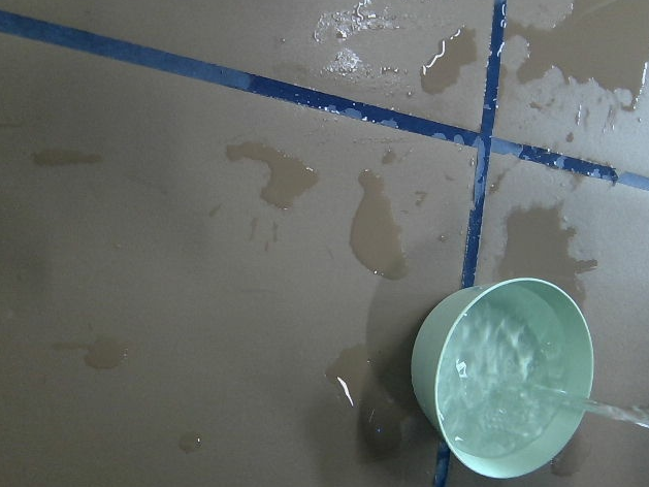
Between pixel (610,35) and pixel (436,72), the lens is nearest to pixel (436,72).
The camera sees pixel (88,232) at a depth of 23.7 centimeters.
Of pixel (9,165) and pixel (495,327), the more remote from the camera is pixel (495,327).
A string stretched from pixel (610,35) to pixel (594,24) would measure 1.8 centimeters.
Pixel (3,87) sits 22.2 centimeters from the camera.
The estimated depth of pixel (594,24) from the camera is 35.5 centimeters.
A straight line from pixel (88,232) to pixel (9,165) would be 4.5 centimeters long.
